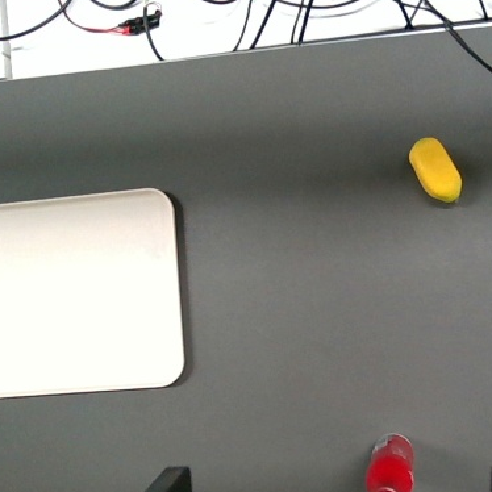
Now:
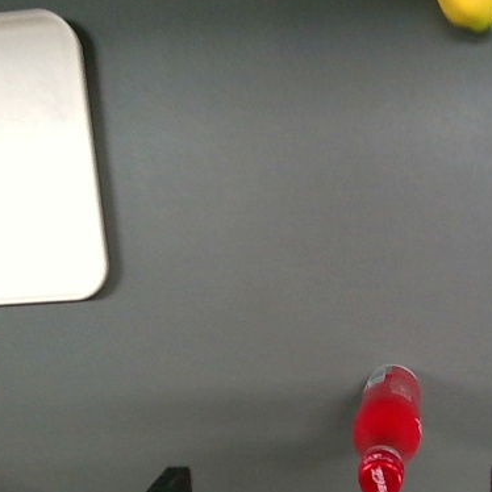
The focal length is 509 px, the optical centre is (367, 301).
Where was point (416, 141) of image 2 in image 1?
[407, 273]
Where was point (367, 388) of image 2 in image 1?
[374, 451]
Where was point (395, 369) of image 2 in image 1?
[394, 436]
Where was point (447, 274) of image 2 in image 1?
[431, 366]
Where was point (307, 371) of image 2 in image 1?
[330, 439]
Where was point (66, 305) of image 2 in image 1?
[152, 391]
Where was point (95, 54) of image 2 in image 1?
[183, 215]
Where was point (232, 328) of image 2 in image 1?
[275, 407]
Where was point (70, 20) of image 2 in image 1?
[168, 193]
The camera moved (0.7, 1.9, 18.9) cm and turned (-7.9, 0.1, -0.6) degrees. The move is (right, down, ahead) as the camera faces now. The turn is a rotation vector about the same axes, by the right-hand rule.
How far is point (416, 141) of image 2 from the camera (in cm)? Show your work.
Same point in image 1: (407, 273)
Lens distortion: small
Corrected for the turn = (407, 273) rotated by (7.9, -0.1, 0.6) degrees = (407, 202)
Shift in y = 202 − 141 = 61 px
Pixels from centre = 202 − 301 = -99 px
Depth = (focal length × move down − pixels from centre × move ahead) ÷ shift = (509 × 1.9 − (-99) × 18.9) ÷ 61 = (967.1 − (-1871.1)) ÷ 61 = 2838.2 ÷ 61 = 46.5 cm
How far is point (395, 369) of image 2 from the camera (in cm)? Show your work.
Same point in image 1: (394, 436)
Lens distortion: small
Corrected for the turn = (394, 436) rotated by (7.9, -0.1, 0.6) degrees = (391, 363)
Shift in y = 363 − 369 = -6 px, too small to triangulate
Depth ≈ 47.2 cm
